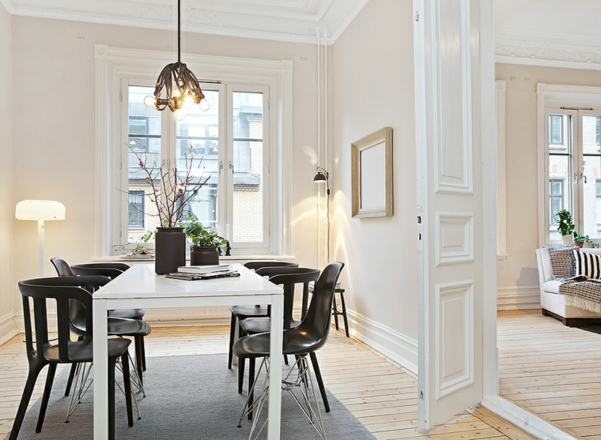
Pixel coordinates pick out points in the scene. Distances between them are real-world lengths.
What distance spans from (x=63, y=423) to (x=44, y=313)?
77 centimetres

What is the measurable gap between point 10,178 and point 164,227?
9.57 ft

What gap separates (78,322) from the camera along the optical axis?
9.56 feet

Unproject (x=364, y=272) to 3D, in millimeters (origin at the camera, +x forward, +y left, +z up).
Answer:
(4664, -610, -501)

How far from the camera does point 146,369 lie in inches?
144

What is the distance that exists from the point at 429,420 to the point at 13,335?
413cm

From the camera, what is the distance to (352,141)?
5047 mm

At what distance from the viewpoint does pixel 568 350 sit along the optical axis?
168 inches

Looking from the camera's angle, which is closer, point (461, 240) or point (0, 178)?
point (461, 240)

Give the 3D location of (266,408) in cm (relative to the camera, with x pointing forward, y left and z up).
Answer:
(290, 20, -111)

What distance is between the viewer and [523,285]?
20.7 ft

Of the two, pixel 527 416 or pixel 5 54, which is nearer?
pixel 527 416

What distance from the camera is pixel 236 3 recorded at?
526 centimetres

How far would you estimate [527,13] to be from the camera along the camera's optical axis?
18.3ft

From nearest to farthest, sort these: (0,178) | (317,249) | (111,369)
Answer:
(111,369) < (0,178) < (317,249)

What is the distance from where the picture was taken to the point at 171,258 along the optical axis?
9.82 ft

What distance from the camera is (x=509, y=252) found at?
247 inches

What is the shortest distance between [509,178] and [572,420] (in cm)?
406

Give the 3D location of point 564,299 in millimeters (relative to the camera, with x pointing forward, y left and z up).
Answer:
(5340, -2856, -865)

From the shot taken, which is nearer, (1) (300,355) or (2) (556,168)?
(1) (300,355)

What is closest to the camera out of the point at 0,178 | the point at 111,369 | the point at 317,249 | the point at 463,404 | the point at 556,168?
the point at 111,369

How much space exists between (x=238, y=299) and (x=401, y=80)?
2.43m

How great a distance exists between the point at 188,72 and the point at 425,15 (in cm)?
167
